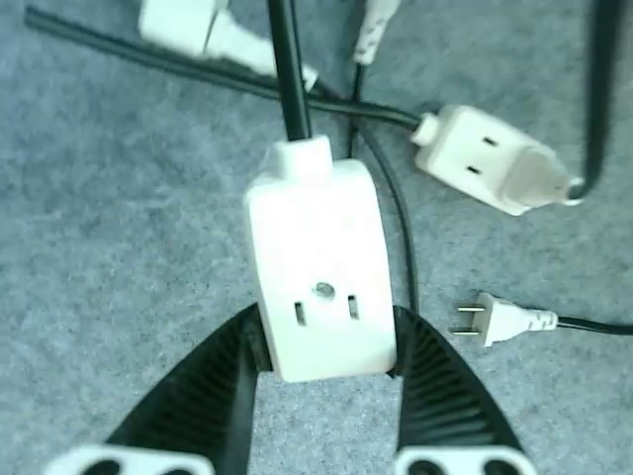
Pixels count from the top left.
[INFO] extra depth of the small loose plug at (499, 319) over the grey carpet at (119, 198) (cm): 2.8
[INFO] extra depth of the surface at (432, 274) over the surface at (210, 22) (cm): 6.7
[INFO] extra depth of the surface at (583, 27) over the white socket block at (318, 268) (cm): 7.8
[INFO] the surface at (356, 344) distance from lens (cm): 10.9
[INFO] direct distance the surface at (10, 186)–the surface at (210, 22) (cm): 10.6
